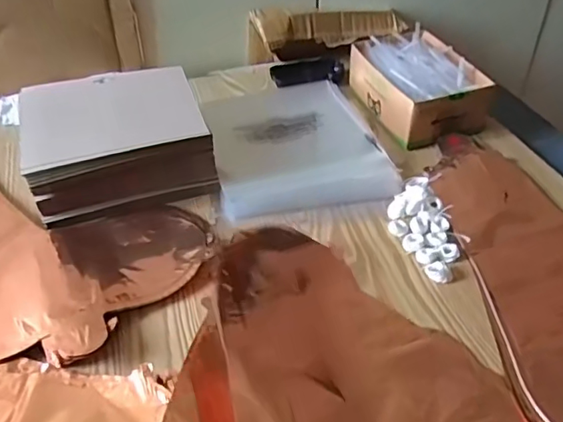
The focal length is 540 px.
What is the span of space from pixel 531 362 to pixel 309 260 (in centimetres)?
21.4

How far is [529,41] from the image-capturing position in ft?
3.526

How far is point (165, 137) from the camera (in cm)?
61.7

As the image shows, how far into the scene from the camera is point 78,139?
623 mm

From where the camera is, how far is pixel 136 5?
0.799m

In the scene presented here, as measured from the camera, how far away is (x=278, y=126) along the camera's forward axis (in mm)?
726

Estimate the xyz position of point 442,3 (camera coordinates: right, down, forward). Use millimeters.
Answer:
(343, -443, 1129)

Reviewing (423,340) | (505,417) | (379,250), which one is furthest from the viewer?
(379,250)

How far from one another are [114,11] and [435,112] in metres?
0.483

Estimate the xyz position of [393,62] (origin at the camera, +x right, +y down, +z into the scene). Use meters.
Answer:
(0.152, -0.202, 0.723)

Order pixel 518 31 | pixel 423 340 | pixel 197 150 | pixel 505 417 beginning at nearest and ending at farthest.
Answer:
pixel 505 417 → pixel 423 340 → pixel 197 150 → pixel 518 31

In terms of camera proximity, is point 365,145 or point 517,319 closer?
point 517,319

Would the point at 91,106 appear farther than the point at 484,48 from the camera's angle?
No

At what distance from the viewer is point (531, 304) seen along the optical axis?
493 mm

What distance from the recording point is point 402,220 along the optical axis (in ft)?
1.924

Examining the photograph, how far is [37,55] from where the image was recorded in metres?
0.821

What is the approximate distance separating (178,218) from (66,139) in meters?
0.160

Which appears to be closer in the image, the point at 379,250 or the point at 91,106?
the point at 379,250

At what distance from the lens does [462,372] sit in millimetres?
450

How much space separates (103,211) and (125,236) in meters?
0.057

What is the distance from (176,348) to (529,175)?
1.514 ft

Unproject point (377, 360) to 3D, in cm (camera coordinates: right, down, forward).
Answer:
(8.2, 12.7, 45.7)

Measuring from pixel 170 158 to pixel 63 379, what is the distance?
26.4cm
